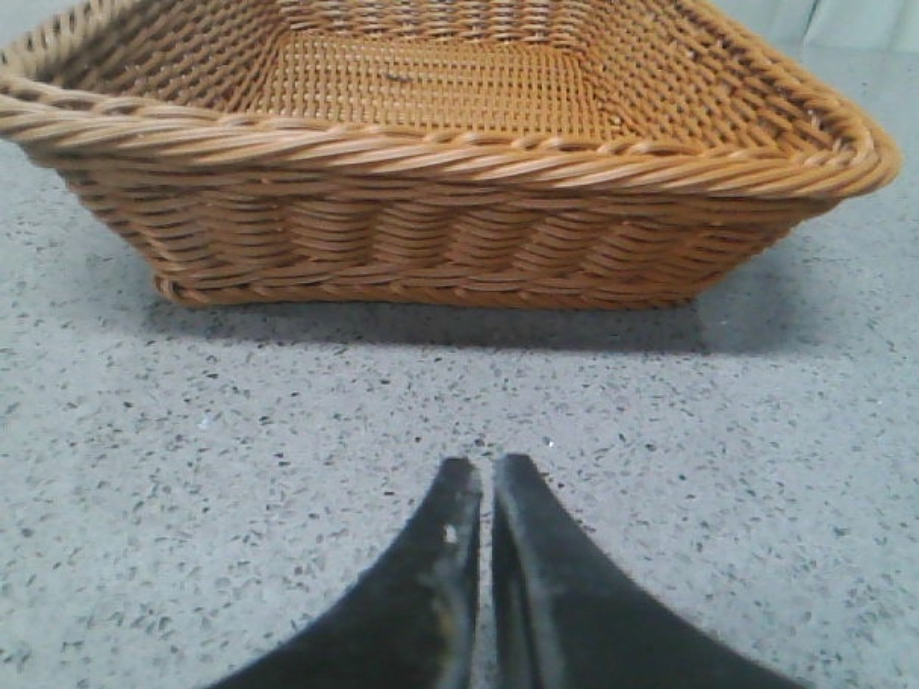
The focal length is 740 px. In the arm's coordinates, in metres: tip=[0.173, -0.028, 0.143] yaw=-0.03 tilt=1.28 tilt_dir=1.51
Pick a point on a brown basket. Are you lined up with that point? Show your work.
Brown basket: at (462, 152)
Where the gripper would land if it went straight down: (456, 675)
Offset right in the image ≈ -0.008 m
Offset up in the image ≈ 0.090 m
Image right, in the arm's axes = (cos(yaw), sin(yaw)) = (cos(-0.03), sin(-0.03)) = (1.000, -0.030)
Image up, in the arm's axes = (-sin(yaw), cos(yaw)) = (0.030, 1.000)
Move = offset right × image right + offset up × image up = -0.008 × (1.000, -0.030) + 0.090 × (0.030, 1.000) = (-0.005, 0.090) m
Target = tip + move = (0.173, -0.028) + (-0.005, 0.090) = (0.168, 0.062) m
Distance to move = √((-0.005)² + 0.090²) = 0.090 m
Lined up (within 0.02 m)? 0.090 ≥ 0.02, so no
